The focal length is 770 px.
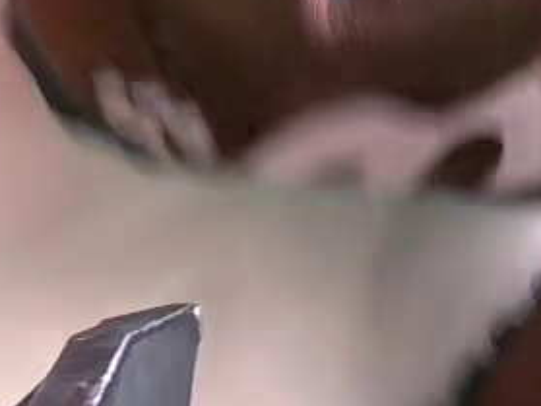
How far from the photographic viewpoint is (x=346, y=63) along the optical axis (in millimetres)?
98

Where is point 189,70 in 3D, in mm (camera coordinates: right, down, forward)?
(-10, -17, 103)

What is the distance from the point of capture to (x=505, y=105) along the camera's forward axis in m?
0.11

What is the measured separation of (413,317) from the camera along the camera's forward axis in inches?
5.69

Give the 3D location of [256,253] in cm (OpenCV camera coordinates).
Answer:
(-0.2, 0.9, 13.5)

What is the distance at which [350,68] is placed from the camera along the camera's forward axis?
99mm

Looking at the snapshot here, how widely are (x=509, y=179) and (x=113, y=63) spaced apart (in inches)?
2.58

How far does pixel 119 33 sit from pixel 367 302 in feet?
0.22

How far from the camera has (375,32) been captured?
0.316ft

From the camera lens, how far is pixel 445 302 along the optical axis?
14.8cm

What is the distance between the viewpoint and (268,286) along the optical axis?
0.14 m

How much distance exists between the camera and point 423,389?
143 mm

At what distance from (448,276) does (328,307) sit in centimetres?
2.8

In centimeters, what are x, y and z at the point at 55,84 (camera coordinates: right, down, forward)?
(-3.1, -1.7, 11.8)

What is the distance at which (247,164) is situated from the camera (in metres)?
0.12

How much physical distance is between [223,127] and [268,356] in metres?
0.04

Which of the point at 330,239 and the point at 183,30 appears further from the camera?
the point at 330,239

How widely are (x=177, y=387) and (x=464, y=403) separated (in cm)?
6.8
